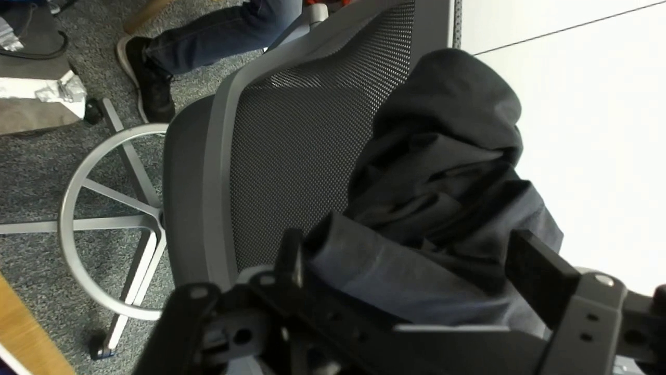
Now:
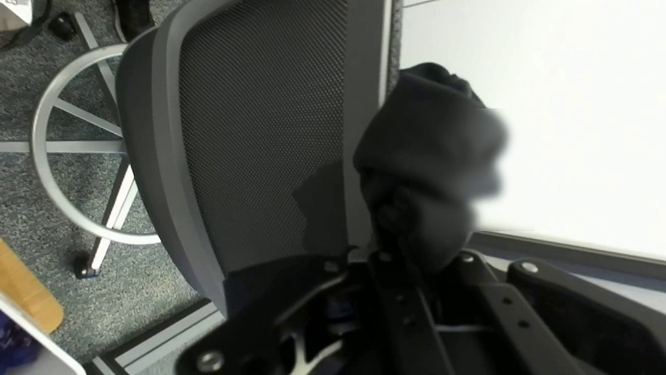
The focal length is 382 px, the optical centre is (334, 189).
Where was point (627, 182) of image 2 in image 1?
[645, 228]
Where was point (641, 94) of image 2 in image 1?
[644, 141]
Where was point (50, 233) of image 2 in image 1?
[68, 312]
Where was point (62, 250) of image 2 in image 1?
[79, 329]
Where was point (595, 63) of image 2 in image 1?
[595, 115]
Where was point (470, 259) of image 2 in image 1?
on the gripper
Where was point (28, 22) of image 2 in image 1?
[81, 116]
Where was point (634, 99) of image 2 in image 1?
[639, 147]
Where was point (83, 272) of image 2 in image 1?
[99, 352]
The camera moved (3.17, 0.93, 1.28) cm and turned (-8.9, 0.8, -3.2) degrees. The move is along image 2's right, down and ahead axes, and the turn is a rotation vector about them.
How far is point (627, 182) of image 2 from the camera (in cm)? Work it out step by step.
Match in image 1: (645, 228)
Lens distortion: small
With the camera's turn undone = (645, 228) rotated by (8.9, -0.8, 3.2) degrees = (633, 185)
Parallax in x = 633 − 627 = 6 px, too small to triangulate
Depth ≈ 111.5 cm
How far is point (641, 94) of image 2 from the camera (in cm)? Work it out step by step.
Match in image 1: (644, 141)
Lens distortion: small
With the camera's turn undone = (644, 141) rotated by (8.9, -0.8, 3.2) degrees = (648, 98)
Parallax in x = 648 − 641 = 7 px, too small to triangulate
Depth ≈ 101.9 cm
